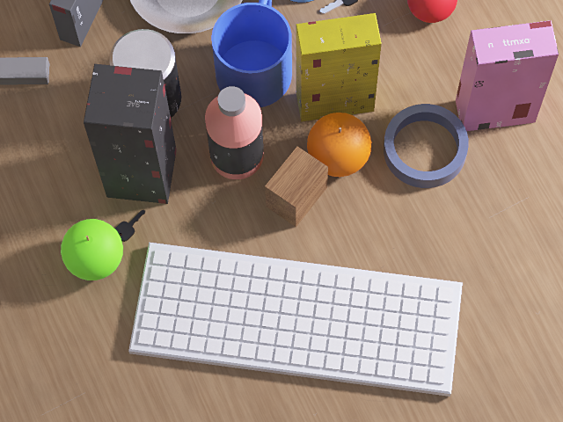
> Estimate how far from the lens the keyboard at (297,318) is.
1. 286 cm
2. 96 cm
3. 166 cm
3.
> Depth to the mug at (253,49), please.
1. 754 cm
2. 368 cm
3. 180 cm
3.
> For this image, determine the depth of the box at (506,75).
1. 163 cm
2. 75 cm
1.
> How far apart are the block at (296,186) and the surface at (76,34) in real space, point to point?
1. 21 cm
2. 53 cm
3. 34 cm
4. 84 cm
3.
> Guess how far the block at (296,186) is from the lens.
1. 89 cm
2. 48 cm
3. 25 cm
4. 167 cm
4.
